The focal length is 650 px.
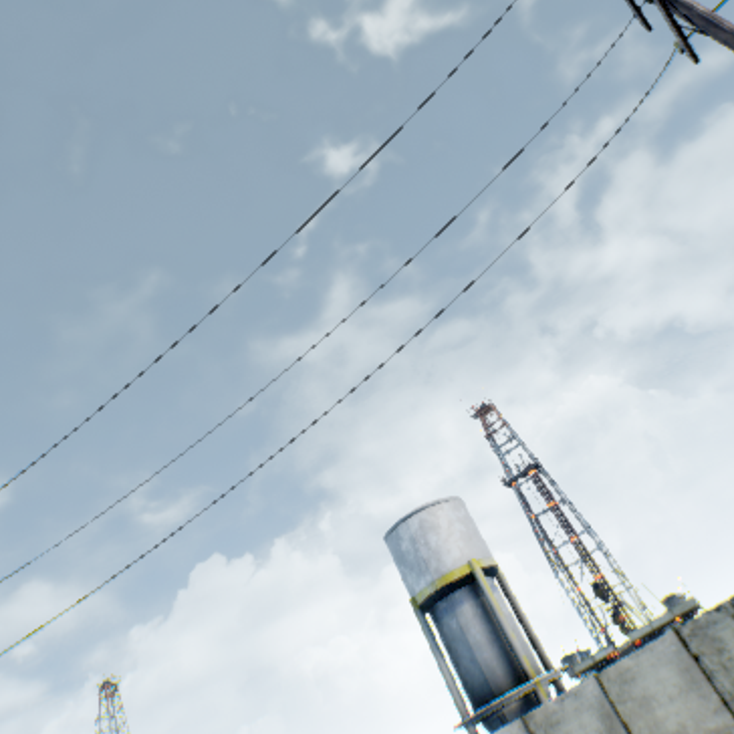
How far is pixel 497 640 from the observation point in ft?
92.1

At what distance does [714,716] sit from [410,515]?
71.4 ft

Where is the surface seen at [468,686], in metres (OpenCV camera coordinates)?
(3.94, 12.31, 28.15)

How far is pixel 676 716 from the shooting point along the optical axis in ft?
29.5

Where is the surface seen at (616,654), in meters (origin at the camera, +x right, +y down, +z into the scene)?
(23.36, 26.27, 67.17)

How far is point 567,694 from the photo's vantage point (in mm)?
9652

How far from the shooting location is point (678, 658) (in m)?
9.13

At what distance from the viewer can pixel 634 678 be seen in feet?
30.6

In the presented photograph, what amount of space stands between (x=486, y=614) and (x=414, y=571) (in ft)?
11.0

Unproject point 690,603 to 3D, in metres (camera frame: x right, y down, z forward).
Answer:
(29.73, 21.02, 65.13)

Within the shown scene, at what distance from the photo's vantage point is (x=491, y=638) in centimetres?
2809

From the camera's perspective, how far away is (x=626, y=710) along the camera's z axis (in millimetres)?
9275

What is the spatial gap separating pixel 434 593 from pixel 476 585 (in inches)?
71.8

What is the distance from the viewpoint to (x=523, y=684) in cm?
2630

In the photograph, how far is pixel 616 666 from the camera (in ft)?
31.0
